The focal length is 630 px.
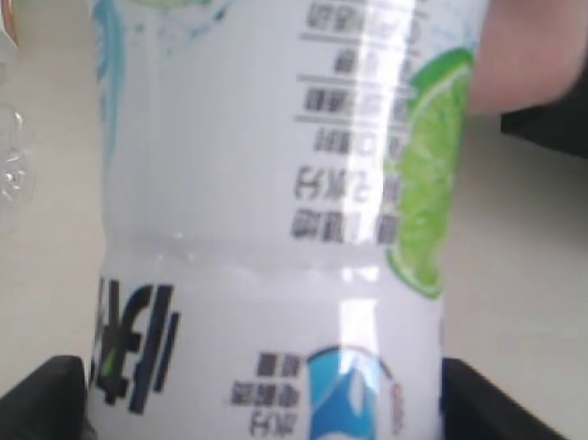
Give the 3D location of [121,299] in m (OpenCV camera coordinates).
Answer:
(-0.024, 0.011, 0.085)

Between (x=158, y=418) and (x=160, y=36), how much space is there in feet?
0.16

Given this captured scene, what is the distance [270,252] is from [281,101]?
19mm

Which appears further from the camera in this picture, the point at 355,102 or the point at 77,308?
the point at 77,308

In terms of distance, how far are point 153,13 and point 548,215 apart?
322 millimetres

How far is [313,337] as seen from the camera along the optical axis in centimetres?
8.1

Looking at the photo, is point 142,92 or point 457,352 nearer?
point 142,92

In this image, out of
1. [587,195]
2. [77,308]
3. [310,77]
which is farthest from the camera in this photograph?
[587,195]

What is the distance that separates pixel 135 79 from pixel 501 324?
12.06 inches

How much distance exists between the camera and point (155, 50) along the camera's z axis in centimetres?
8.1

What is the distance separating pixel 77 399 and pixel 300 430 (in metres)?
0.05

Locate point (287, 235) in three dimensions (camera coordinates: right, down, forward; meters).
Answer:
(-0.001, 0.002, 0.080)

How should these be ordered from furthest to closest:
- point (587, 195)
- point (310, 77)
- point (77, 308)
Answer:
point (587, 195), point (77, 308), point (310, 77)

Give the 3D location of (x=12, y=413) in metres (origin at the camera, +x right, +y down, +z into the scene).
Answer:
(-0.041, 0.028, 0.090)

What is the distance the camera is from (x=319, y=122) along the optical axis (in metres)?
0.08

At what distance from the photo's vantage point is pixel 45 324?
32.1 centimetres

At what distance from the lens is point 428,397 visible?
95 mm

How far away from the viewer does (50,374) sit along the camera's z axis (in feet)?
0.34

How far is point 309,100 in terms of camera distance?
7.9cm

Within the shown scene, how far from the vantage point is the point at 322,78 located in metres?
0.08

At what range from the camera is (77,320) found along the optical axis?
1.061ft

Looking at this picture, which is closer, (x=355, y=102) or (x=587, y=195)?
(x=355, y=102)
